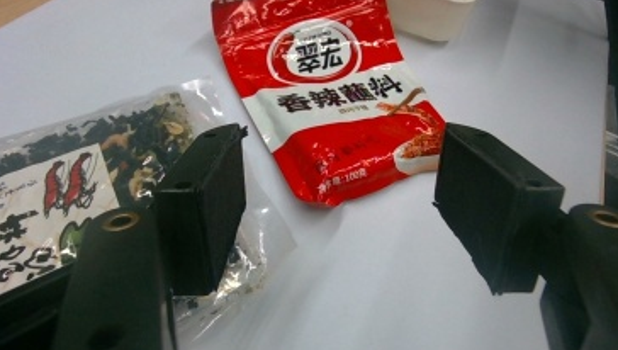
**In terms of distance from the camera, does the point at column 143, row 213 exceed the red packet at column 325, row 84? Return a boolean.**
false

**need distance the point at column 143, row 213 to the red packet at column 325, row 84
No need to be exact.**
It's about 26 centimeters.

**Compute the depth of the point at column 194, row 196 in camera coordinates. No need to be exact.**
Roughly 8 centimeters.

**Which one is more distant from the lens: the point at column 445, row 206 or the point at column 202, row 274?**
The point at column 445, row 206 is the more distant one.

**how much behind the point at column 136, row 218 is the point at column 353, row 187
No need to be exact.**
Around 17 centimeters, I think.

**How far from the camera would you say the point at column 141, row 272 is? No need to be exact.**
That's 6 centimeters.

